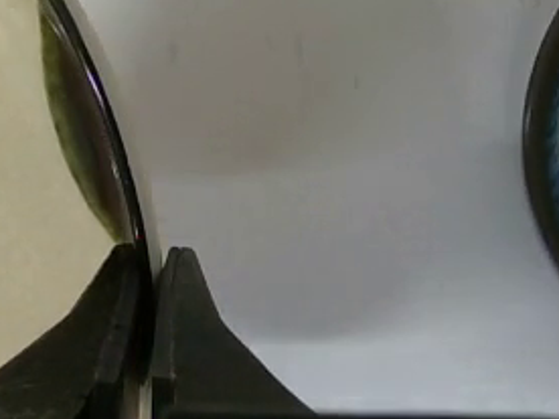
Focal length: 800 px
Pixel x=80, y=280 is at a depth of 6.9 inches.
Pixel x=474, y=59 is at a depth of 9.7 inches.
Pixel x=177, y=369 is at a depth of 3.4 inches.
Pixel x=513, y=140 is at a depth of 9.7 inches.
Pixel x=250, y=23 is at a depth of 10.5 inches.
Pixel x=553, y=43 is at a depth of 8.9 inches.
